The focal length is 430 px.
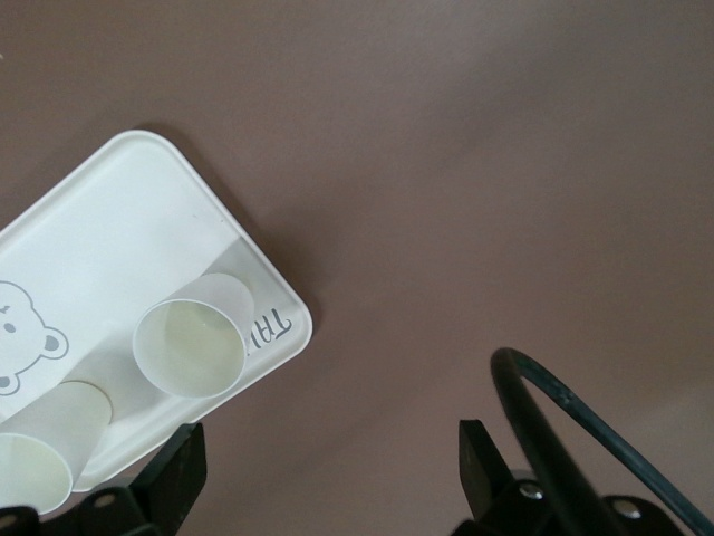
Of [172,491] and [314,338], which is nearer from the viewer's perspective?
[172,491]

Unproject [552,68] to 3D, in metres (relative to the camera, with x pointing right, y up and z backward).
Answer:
(0.145, 0.151, -0.322)

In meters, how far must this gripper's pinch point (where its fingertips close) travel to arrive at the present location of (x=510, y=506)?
0.080

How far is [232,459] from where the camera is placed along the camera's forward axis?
424 mm

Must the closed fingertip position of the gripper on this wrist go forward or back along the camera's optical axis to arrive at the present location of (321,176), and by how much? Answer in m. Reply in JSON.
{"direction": "forward", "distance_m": 0.176}

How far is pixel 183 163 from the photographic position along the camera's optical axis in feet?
1.057

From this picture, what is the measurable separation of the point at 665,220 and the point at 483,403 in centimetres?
22.8

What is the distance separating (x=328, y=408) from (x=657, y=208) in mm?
339

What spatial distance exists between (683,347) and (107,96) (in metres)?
0.540

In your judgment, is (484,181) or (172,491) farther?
(484,181)

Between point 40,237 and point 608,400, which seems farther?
point 608,400

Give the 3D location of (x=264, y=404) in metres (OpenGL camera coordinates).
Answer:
(-0.089, -0.127, -0.406)

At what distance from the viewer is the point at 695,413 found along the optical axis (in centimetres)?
43.3

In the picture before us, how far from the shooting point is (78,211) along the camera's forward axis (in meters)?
0.336

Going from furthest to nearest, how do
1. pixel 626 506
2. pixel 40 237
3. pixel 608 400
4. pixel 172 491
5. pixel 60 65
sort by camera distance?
1. pixel 608 400
2. pixel 40 237
3. pixel 60 65
4. pixel 172 491
5. pixel 626 506

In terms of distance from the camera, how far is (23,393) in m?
0.386

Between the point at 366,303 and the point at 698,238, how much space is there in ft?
0.965

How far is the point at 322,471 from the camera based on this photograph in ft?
1.425

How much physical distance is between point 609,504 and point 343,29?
0.315m

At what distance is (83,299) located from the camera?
14.21 inches

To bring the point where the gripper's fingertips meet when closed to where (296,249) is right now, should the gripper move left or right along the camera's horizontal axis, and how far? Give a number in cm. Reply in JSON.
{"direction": "left", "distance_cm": 4.2}

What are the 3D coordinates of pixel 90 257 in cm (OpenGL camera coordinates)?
(-21.9, 1.0, -34.9)

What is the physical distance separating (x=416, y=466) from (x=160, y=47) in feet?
1.415

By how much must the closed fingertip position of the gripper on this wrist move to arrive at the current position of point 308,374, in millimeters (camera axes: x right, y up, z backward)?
(-36, -37, -233)

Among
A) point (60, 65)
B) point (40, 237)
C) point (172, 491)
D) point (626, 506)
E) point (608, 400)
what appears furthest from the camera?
point (608, 400)

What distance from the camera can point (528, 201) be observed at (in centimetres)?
35.4

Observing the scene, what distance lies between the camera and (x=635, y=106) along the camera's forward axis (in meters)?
0.333
